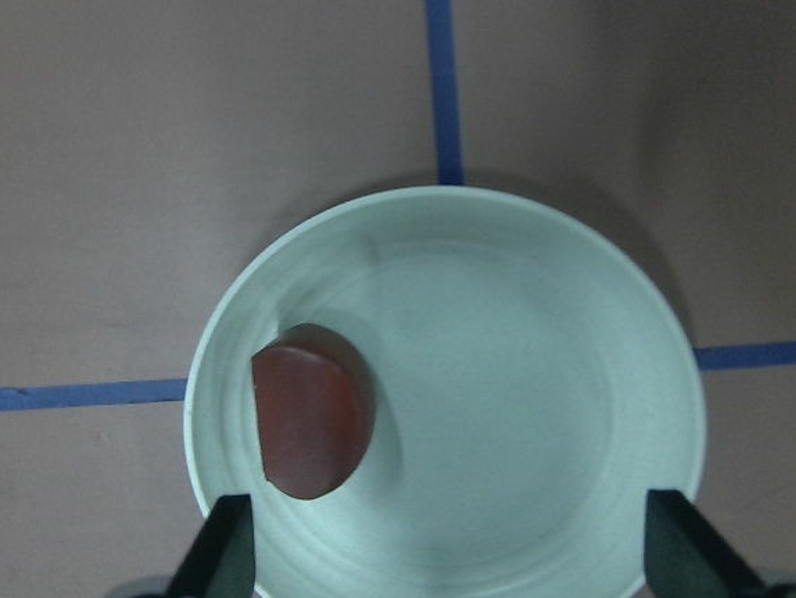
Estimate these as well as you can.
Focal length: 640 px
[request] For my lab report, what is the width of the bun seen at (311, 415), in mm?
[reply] 43 mm.
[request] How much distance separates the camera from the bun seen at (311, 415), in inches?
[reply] 8.8 in.
